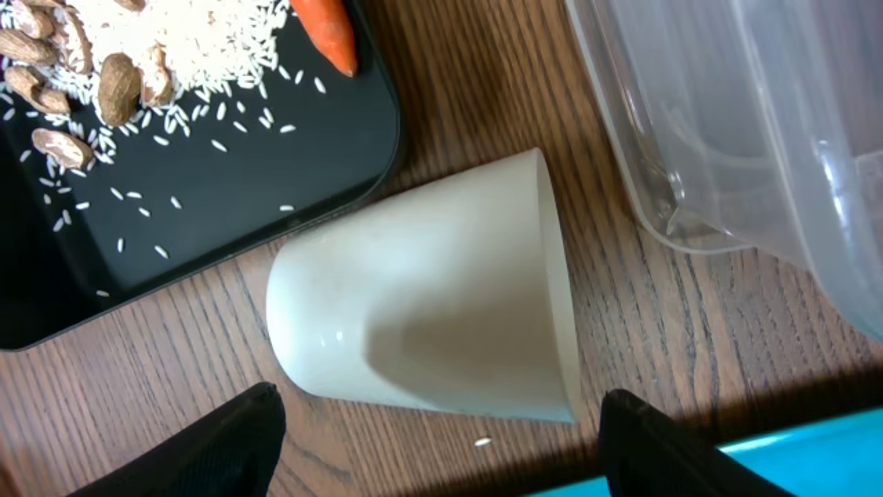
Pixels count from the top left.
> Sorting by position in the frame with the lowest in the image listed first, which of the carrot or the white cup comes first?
the white cup
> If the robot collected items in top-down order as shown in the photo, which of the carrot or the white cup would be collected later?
the white cup
